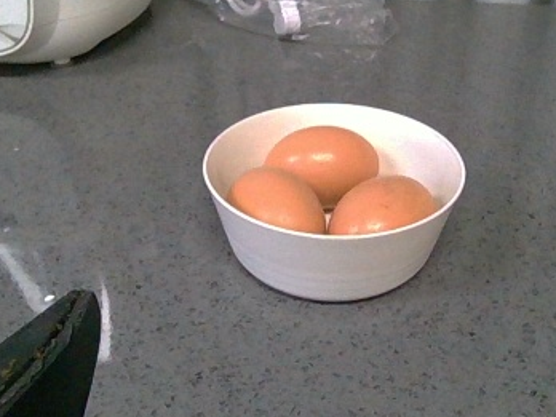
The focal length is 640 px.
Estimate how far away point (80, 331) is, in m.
0.092
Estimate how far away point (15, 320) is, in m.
0.267
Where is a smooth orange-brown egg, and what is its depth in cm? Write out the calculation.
Location: (387, 202)
Edges: (331, 214), (430, 194)
Span in pixels = sqrt((430 - 331)**2 + (214 - 194)**2) = 101 px
True span ~ 4.4 cm
Distance from the camera = focal length * true span / span in pixels = 640 * 4.4 / 101 = 27.9 cm
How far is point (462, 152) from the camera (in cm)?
39.6
